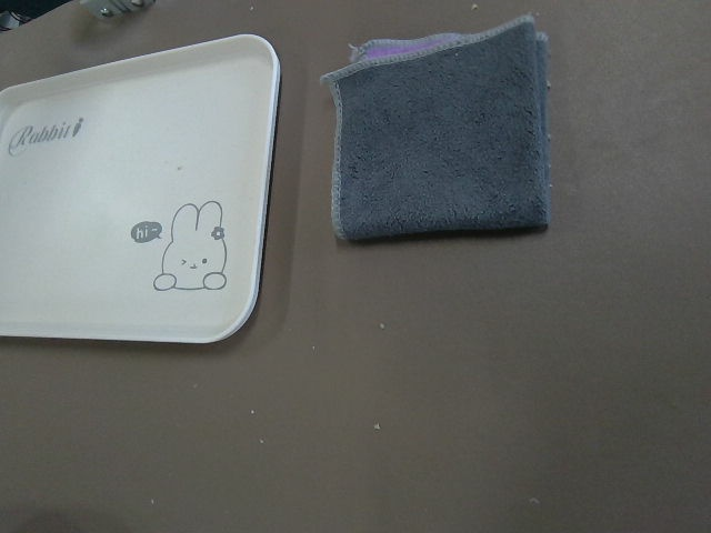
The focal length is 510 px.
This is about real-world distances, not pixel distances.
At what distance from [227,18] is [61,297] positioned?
0.251 m

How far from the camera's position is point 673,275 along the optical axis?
9.84 inches

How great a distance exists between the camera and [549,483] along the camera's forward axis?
0.248 metres

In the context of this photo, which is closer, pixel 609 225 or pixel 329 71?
pixel 609 225

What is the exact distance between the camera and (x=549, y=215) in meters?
0.272

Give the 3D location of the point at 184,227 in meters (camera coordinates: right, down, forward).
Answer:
(-0.122, -0.027, 0.366)

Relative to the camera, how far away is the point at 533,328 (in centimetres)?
26.7

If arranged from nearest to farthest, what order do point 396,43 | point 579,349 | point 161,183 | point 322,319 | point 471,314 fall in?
point 579,349 < point 471,314 < point 322,319 < point 396,43 < point 161,183

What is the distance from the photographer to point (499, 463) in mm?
258

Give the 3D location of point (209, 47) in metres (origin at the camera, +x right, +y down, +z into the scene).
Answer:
(-0.113, -0.167, 0.393)

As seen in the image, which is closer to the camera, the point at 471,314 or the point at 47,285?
the point at 471,314

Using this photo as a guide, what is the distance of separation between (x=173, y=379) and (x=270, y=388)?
2.90 inches

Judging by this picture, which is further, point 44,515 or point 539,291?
point 44,515

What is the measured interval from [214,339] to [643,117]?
0.276 metres

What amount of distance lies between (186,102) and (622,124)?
30.3cm

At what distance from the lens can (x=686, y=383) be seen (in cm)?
23.8

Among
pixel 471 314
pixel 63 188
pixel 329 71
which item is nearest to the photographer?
pixel 471 314

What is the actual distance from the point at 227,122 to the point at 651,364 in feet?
1.012

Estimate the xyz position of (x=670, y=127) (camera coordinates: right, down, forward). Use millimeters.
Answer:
(163, -72, 267)

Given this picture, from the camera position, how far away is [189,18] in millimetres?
418

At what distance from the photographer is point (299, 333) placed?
12.41 inches

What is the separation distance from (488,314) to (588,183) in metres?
0.088

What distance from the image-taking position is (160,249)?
0.369 m
